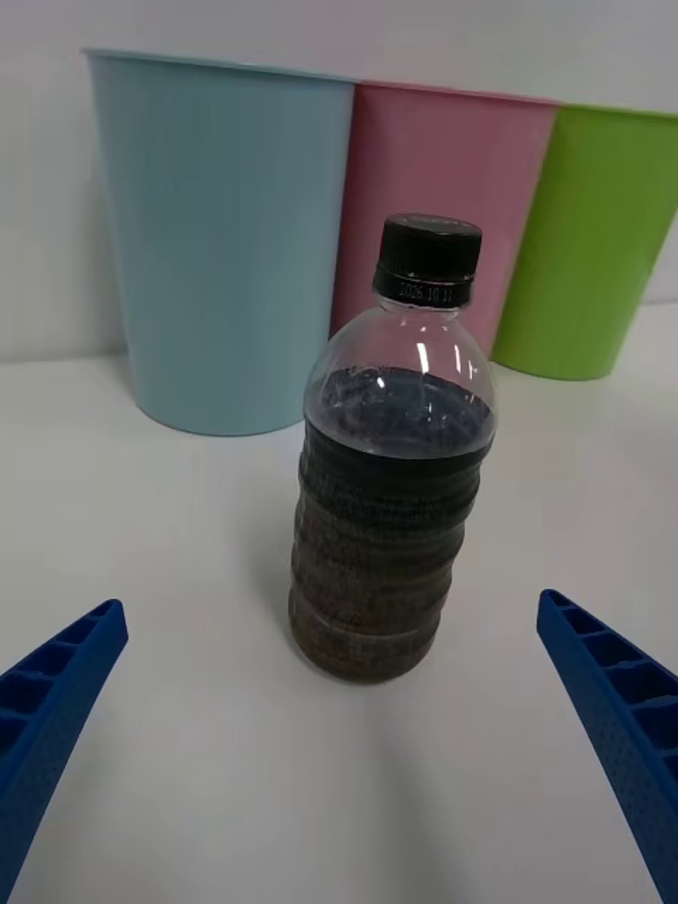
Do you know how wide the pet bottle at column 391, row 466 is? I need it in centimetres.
6.3
